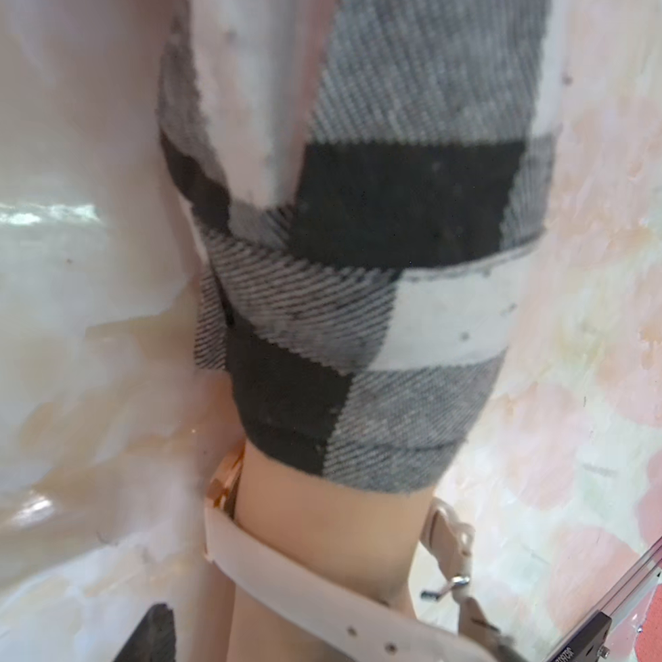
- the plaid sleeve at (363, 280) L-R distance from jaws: Right 11 millimetres
